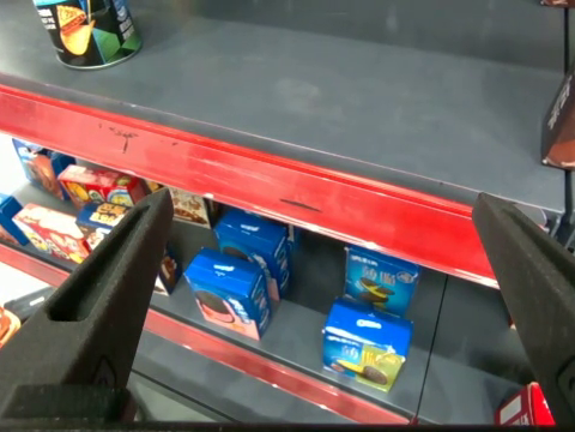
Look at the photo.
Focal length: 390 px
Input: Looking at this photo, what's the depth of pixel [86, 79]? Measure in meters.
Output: Estimated at 0.306 meters.
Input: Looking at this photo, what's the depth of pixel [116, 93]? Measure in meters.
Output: Estimated at 0.291 meters.
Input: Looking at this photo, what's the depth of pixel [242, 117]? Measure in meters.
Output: Estimated at 0.262 meters.
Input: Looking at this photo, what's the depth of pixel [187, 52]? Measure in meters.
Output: Estimated at 0.324 meters.
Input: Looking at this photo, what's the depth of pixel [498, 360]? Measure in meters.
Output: Estimated at 0.556 meters.
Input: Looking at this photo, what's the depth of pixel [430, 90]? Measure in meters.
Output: Estimated at 0.266 meters.
